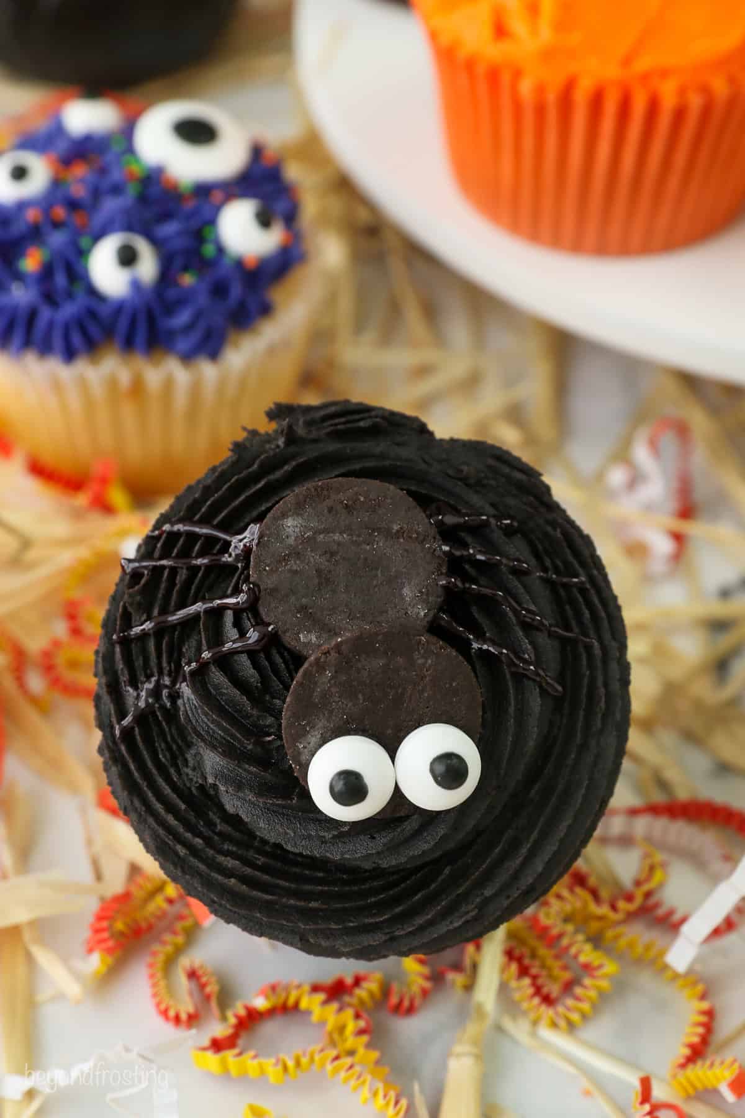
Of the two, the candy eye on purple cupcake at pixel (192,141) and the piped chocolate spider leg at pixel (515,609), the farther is the candy eye on purple cupcake.
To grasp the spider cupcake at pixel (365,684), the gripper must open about 2.7 inches.
